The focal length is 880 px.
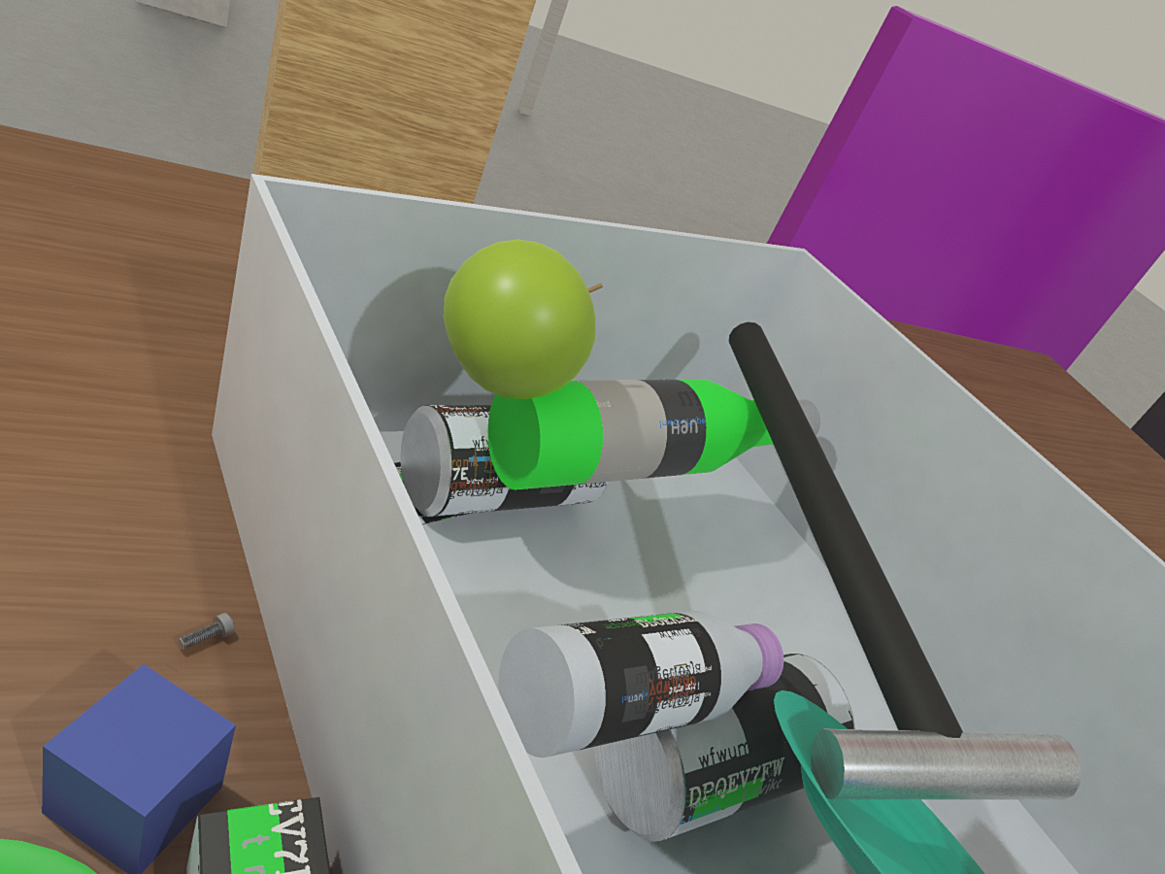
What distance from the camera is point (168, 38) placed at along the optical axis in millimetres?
2626

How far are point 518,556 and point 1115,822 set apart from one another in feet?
1.193

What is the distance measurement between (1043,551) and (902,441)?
4.46 inches

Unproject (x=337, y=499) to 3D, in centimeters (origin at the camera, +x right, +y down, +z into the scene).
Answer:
(-9.5, 2.4, 34.0)

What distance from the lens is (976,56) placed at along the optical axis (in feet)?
4.044

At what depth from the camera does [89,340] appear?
0.554 metres

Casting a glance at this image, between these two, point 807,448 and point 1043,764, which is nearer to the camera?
point 1043,764

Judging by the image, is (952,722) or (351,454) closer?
(351,454)

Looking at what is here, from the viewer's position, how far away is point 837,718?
0.438m

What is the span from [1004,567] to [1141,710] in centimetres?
10.1

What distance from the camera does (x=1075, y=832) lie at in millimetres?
500

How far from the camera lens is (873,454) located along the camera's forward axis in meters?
0.606

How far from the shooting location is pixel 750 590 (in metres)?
0.591

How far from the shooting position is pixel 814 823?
459mm

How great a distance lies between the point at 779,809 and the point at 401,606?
0.273 m

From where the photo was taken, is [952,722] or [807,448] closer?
[952,722]

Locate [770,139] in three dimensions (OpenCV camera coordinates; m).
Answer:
(0.955, -1.512, 4.452)
